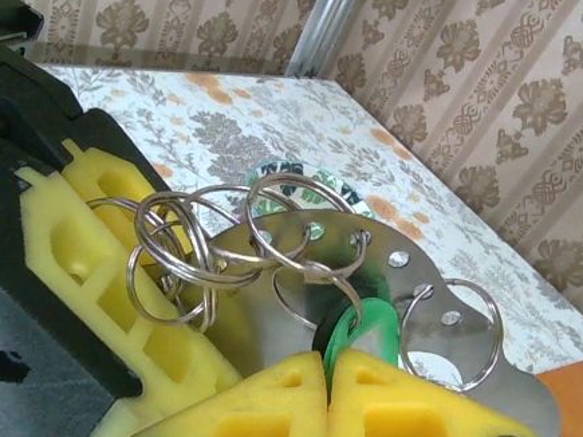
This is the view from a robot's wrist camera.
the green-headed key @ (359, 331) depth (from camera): 0.103 meters.
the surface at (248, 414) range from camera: 0.073 meters.
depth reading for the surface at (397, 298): 0.103 meters.
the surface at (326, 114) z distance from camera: 0.731 meters.
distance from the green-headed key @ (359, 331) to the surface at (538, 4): 0.635 meters.
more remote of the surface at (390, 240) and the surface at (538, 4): The surface at (538, 4).
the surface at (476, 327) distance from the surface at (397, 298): 0.018 meters.
